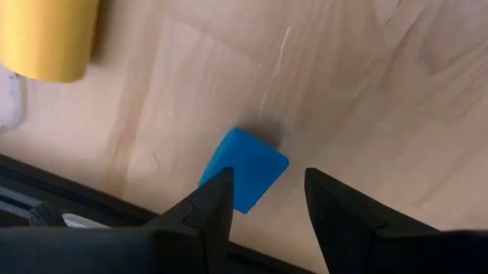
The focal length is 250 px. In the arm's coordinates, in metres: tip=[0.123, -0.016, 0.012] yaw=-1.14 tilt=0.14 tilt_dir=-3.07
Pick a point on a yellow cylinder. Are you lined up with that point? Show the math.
Yellow cylinder: pixel (46, 26)
Going straight down, the gripper lands at: (268, 177)
Gap right in the image ≈ -0.080 m
Gap up in the image ≈ 0.063 m
Image right, in the arm's axes = (cos(yaw), sin(yaw)) = (cos(-1.14), sin(-1.14)) = (0.418, -0.909)
Image up, in the arm's axes = (-sin(yaw), cos(yaw)) = (0.909, 0.418)
Move = gap right * image right + gap up * image up = -0.080 * (0.418, -0.909) + 0.063 * (0.909, 0.418) = (0.024, 0.099) m
Target = tip + move = (0.123, -0.016) + (0.024, 0.099) = (0.147, 0.083) m
Length of the move = sqrt(0.024^2 + 0.099^2) = 0.102 m
Lined up (within 0.02 m)? 0.102 >= 0.02, so no
